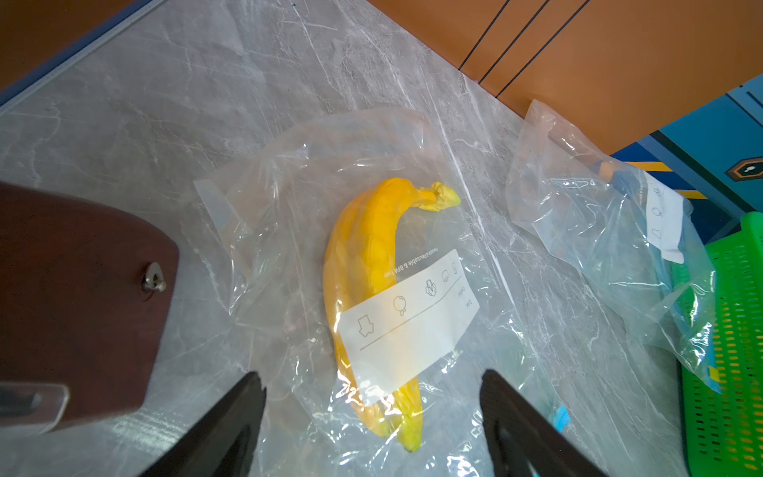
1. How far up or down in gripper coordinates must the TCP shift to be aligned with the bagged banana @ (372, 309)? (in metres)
0.024 down
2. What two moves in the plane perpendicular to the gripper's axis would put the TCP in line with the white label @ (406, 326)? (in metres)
0.021 to the right, 0.038 down
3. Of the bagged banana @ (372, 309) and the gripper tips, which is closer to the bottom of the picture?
the gripper tips
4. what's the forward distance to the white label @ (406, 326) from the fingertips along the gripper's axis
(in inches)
2.5
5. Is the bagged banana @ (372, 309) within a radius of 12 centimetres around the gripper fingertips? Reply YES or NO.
YES
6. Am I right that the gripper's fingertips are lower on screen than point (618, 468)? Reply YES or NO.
NO
